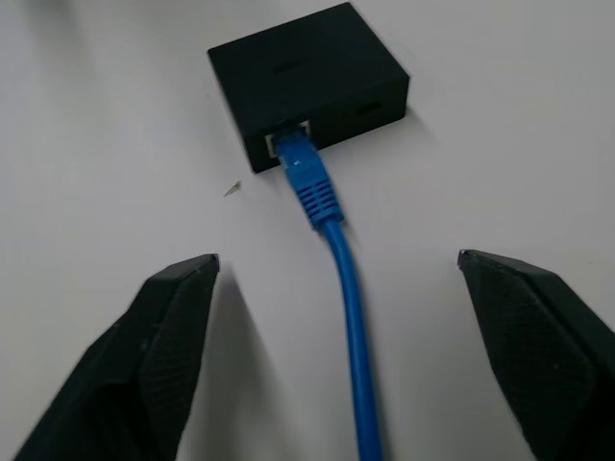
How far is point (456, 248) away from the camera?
0.11 meters

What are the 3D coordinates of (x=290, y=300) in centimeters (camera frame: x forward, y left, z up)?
(10.6, 0.3, -1.9)

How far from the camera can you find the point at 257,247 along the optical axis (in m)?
0.11

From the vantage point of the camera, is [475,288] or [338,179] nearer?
[475,288]

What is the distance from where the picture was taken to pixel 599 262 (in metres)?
0.10

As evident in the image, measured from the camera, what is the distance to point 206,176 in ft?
0.42

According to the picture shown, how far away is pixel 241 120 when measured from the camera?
11.5 centimetres

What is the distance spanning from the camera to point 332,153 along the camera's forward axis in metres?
0.13

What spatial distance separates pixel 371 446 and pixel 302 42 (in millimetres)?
121

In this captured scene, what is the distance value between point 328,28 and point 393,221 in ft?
0.23

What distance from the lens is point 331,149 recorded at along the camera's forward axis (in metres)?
0.13

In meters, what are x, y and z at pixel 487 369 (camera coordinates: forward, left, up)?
(0.092, -0.045, -0.034)

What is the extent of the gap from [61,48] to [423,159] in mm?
168

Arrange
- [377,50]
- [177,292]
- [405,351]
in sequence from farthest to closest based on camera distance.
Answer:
[377,50] > [405,351] > [177,292]

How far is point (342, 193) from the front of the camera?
121 mm

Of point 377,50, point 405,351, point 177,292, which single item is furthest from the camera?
point 377,50

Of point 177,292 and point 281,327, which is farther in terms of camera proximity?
point 281,327

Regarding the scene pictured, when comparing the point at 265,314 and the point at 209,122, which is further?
the point at 209,122

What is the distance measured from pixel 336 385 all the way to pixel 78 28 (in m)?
0.19

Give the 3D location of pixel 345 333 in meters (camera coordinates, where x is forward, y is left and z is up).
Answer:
(0.100, -0.011, -0.027)

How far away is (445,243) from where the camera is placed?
0.359 ft

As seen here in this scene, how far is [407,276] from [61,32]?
191mm
